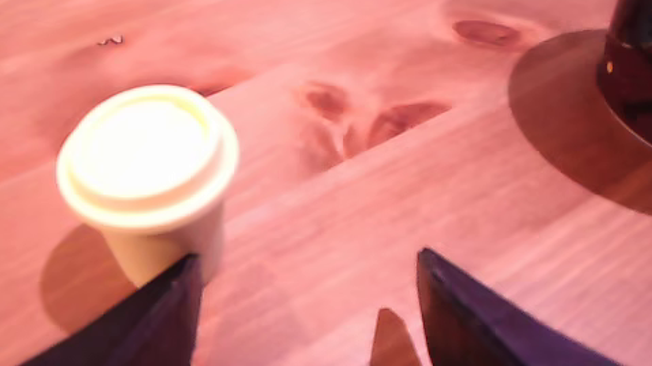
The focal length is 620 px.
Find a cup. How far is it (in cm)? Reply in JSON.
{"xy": [146, 166], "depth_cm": 11.6}
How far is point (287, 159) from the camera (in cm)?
17.6
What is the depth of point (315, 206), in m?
0.16
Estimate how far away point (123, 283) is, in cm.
14.9
